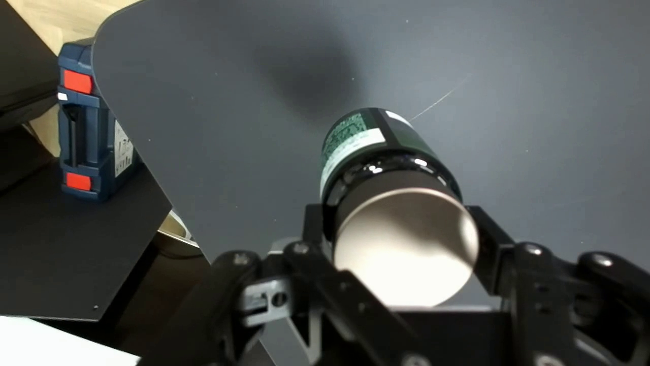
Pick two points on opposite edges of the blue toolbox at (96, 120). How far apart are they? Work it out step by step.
True size ≈ 37.8 cm
Endpoints: (90, 38), (103, 200)
Apparent size = √((103 − 90)² + (200 − 38)²) = 163 px
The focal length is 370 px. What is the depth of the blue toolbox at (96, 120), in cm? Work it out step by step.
Distance = focal length × true size ÷ apparent size = 370 × 37.8 ÷ 163 = 85.8 cm
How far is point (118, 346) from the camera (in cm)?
84.5
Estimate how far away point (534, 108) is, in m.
0.326
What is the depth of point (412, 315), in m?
0.095
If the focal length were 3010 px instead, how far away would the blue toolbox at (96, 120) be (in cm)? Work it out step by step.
Distance = focal length × true size ÷ apparent size = 3010 × 37.8 ÷ 163 = 698.0 cm
